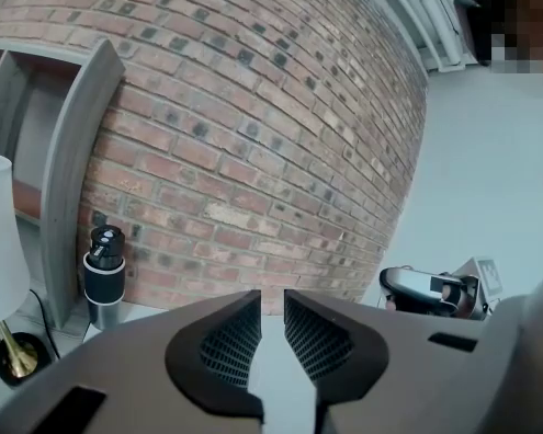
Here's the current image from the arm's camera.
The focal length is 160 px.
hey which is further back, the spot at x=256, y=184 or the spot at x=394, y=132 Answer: I'd go with the spot at x=394, y=132.
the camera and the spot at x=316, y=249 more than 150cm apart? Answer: no
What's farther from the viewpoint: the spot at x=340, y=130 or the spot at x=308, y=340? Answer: The spot at x=340, y=130.
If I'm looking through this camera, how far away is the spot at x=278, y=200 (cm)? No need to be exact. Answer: Roughly 49cm from the viewpoint.
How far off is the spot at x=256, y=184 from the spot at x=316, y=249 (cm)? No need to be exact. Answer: 35cm or so.
